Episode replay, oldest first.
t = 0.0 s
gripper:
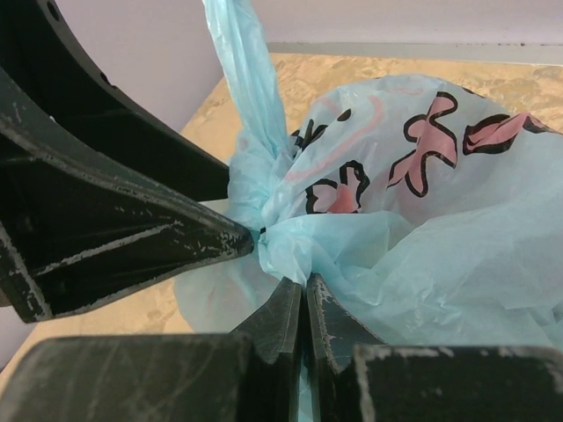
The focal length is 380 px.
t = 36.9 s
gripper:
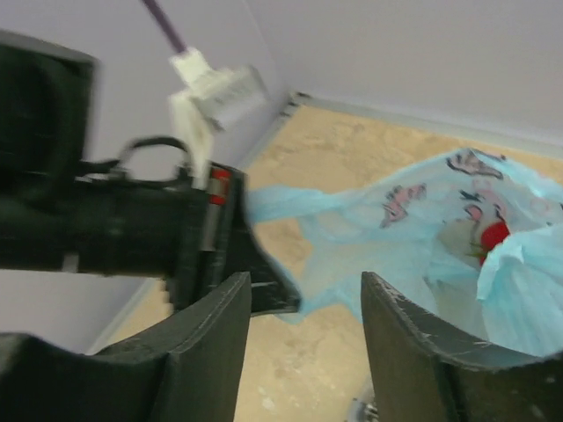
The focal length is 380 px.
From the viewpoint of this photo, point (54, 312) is 61 cm away.
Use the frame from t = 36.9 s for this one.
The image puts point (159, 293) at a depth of 63 cm.
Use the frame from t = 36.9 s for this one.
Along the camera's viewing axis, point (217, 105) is 22 cm out.
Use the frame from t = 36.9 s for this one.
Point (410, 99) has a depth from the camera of 60 cm.
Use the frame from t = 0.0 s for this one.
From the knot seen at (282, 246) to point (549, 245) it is 10 cm.
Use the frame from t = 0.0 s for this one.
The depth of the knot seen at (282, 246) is 15 cm.
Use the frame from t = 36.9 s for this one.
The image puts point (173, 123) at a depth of 65 cm.
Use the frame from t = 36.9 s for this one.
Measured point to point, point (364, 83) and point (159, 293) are 48 cm apart.
